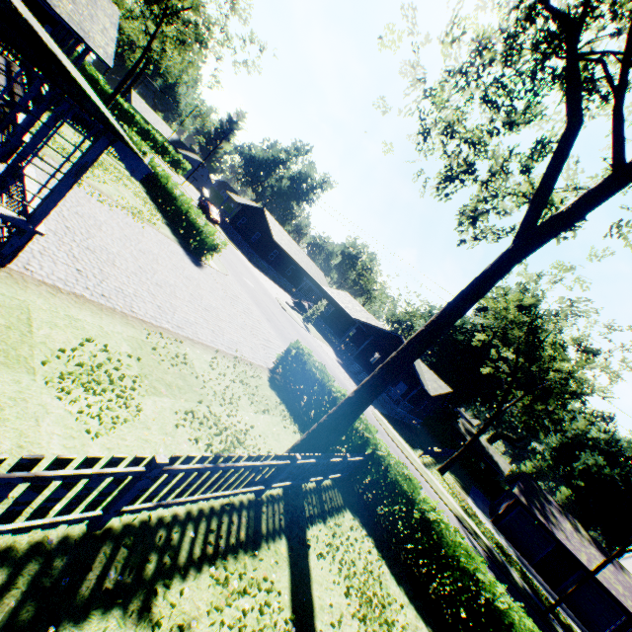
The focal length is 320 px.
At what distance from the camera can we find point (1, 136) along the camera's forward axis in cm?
1117

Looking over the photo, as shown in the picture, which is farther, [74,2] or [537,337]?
[537,337]

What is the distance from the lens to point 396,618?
7.36 m

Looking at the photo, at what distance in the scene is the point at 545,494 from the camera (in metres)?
31.9

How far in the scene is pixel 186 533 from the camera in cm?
493

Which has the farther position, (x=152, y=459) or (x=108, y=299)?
(x=108, y=299)

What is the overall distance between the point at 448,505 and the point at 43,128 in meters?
26.4

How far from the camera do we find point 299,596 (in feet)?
18.6

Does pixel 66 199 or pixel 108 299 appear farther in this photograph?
pixel 66 199

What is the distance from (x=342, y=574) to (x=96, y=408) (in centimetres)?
628

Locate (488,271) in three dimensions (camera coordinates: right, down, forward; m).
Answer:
(4.35, -1.13, 7.97)

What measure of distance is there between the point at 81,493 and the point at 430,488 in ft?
72.3

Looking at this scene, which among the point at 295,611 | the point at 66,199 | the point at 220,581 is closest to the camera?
the point at 220,581

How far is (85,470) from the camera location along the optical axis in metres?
3.30

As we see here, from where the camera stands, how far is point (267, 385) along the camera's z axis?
12.4m

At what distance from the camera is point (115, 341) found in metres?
7.25

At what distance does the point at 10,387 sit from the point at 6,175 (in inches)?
284

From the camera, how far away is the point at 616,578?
2608cm

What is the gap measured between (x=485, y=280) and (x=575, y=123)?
4875mm

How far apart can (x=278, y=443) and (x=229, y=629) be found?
519 cm

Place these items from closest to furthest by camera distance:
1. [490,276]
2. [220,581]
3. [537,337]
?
1. [220,581]
2. [490,276]
3. [537,337]

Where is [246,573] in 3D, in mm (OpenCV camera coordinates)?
(-1140, 4213, 5176)

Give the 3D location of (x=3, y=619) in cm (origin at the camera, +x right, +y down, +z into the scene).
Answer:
(-286, 278, 289)
